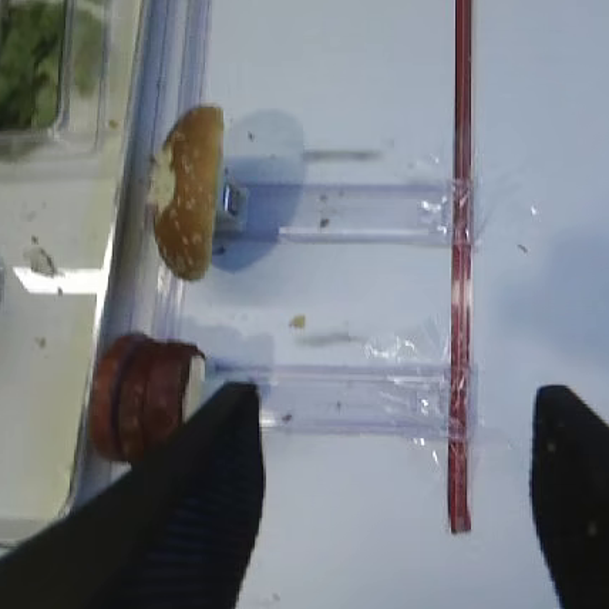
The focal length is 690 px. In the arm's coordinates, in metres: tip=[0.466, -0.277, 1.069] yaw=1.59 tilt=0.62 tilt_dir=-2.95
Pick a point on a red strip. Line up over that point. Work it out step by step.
Red strip: at (458, 510)
Where the gripper would land: (452, 417)
Gap right in the image ≈ 0.003 m
Gap up in the image ≈ -0.046 m
Image right, in the arm's axes = (cos(yaw), sin(yaw)) = (cos(1.59), sin(1.59)) = (-0.019, 1.000)
Image up, in the arm's axes = (-sin(yaw), cos(yaw)) = (-1.000, -0.019)
Move = gap right × image right + gap up × image up = 0.003 × (-0.019, 1.000) + (-0.046) × (-1.000, -0.019) = (0.046, 0.004) m
New position = tip + move = (0.466, -0.277) + (0.046, 0.004) = (0.512, -0.273) m
Length of the move = √(0.046² + 0.004²) = 0.046 m
Already lined up (within 0.02 m)? 0.046 ≥ 0.02, so no
